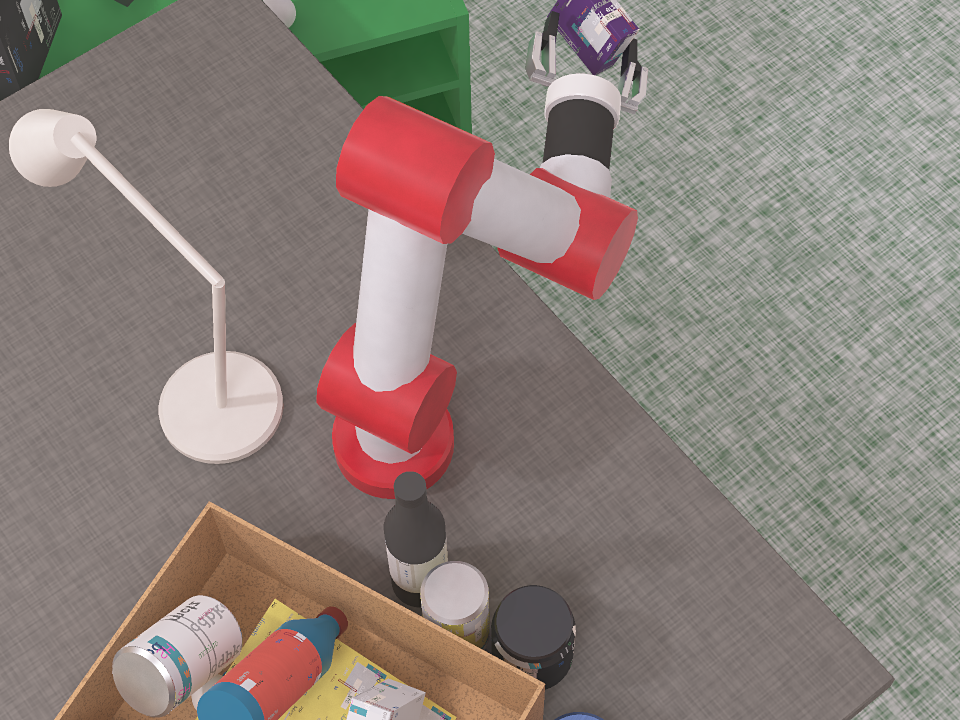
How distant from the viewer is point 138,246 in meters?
1.995

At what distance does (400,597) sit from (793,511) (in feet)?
3.624

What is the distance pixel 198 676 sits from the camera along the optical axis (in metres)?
1.593

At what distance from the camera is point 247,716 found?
5.008 feet

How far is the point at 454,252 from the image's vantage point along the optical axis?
1986 mm

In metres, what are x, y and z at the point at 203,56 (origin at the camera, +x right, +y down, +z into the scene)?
(-0.343, -0.376, 2.131)

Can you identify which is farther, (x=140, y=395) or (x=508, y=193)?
(x=140, y=395)

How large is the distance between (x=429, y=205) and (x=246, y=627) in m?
0.528

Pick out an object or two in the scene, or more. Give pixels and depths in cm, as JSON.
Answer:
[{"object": "jar", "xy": [535, 633], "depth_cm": 165.9}]

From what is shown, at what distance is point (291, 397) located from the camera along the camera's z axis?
1.896 meters

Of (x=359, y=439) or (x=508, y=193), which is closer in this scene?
(x=508, y=193)

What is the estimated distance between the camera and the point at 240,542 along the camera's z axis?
1745 millimetres

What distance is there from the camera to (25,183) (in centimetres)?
204.0

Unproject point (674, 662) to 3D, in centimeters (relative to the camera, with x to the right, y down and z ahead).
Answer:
(19.7, 30.7, 174.2)

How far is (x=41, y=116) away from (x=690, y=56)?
1783mm

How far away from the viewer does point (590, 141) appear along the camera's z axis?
1743 millimetres

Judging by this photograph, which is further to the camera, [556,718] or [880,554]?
[880,554]

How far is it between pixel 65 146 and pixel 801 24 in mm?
1949
